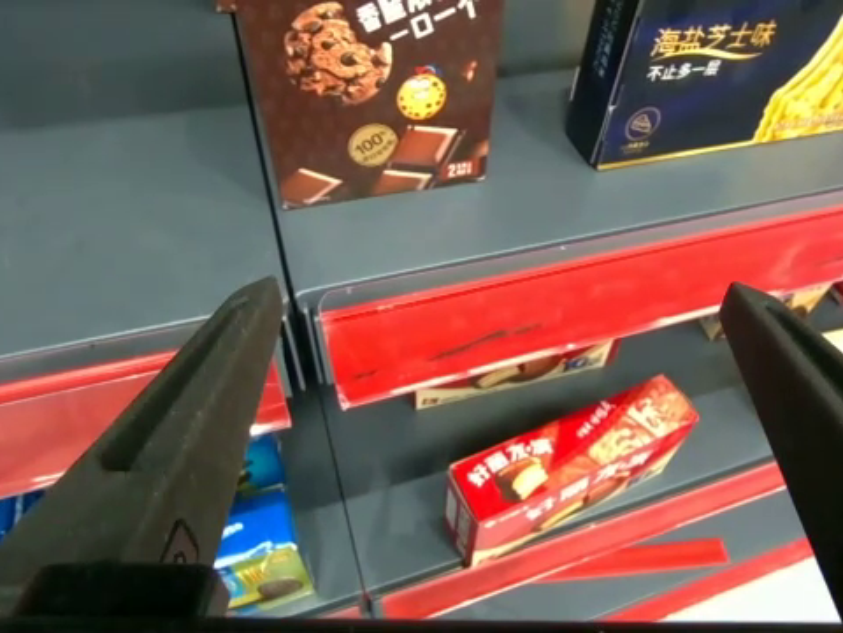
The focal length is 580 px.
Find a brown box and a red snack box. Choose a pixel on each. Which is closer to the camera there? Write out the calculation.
Brown box: pixel (371, 69), depth ~ 18.6 cm
Red snack box: pixel (524, 484), depth ~ 46.3 cm
Depths: 18.6 < 46.3
Closer to the camera: brown box
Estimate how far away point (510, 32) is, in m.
0.315
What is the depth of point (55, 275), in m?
0.196
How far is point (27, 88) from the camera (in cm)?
25.8
